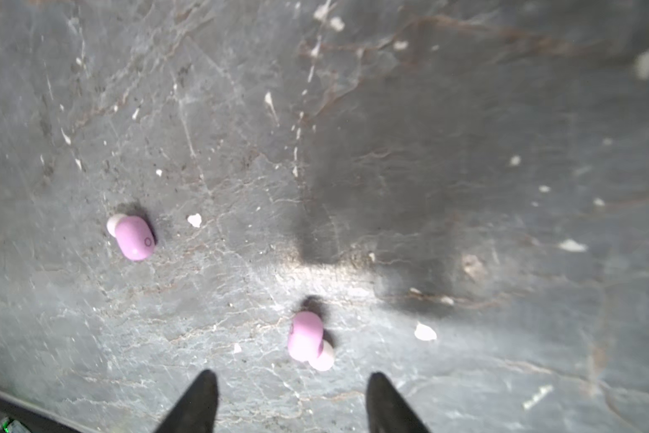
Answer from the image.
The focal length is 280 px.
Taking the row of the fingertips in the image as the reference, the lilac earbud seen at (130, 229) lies above it.
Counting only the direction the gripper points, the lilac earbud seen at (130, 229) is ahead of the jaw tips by 6.3 centimeters.
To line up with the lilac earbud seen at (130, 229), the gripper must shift left.
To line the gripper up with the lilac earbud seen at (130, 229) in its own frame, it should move 7.9 centimeters left and 2.2 centimeters up.
